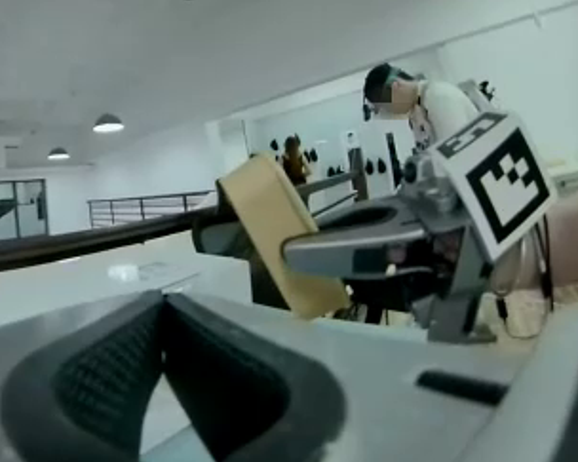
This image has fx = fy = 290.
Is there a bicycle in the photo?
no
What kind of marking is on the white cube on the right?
a black and white square marker pattern
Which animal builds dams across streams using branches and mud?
a beaver
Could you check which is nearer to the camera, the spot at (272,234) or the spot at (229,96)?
the spot at (272,234)
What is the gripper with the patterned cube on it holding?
a tan, block-like object
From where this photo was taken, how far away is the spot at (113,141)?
about 483 centimeters
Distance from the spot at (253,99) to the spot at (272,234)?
about 418 centimeters
